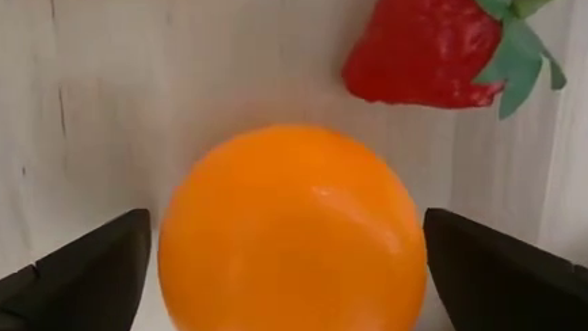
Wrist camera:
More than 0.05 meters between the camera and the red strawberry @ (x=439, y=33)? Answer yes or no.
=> yes
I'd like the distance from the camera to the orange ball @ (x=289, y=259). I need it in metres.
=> 0.085
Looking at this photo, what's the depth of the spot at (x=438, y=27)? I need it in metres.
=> 0.085
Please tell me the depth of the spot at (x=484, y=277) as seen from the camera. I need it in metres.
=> 0.088
